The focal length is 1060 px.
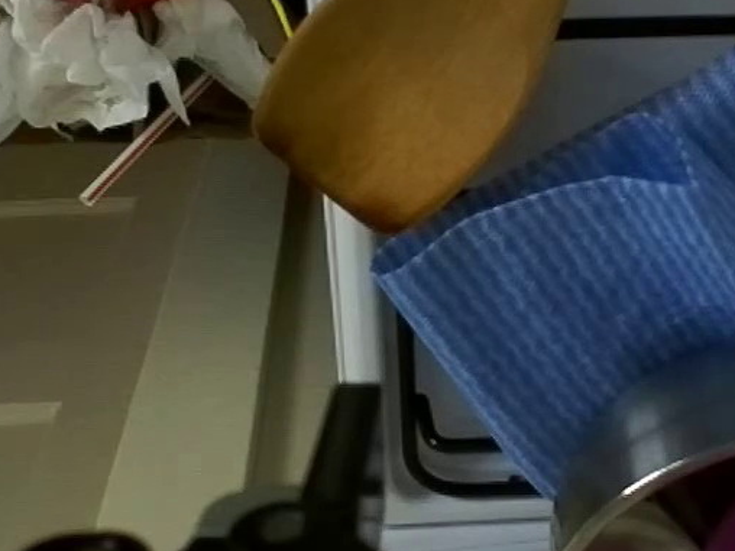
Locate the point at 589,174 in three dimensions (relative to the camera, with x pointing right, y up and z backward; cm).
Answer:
(6.8, 3.1, -32.2)

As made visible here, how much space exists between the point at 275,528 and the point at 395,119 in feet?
0.733

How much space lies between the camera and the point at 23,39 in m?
0.601

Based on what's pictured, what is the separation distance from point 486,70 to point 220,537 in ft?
0.728

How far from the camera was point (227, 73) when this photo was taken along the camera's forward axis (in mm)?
640

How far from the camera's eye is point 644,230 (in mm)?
328

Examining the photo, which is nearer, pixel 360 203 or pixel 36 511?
pixel 360 203

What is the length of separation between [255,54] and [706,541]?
410 millimetres

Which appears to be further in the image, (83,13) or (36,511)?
(36,511)

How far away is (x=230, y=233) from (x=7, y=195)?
0.348 metres

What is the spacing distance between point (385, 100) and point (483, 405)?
0.398 feet

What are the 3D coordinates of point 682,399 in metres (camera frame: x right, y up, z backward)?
(0.103, -0.041, -0.339)

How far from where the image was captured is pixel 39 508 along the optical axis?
33.25 inches

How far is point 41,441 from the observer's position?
91.1cm

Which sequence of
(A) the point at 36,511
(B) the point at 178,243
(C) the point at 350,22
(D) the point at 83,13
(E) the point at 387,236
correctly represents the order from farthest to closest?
(B) the point at 178,243 → (A) the point at 36,511 → (D) the point at 83,13 → (E) the point at 387,236 → (C) the point at 350,22

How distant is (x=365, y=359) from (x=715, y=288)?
0.142 m

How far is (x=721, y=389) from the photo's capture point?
13.26 inches

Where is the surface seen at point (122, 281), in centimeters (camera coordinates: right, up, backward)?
(-24.6, -0.7, -110.4)

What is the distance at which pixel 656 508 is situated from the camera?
1.135 feet

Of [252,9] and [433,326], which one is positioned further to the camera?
[252,9]

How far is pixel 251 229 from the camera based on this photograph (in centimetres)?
106.0

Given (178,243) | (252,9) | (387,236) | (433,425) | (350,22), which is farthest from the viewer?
(178,243)

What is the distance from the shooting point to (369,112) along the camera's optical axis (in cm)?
32.5
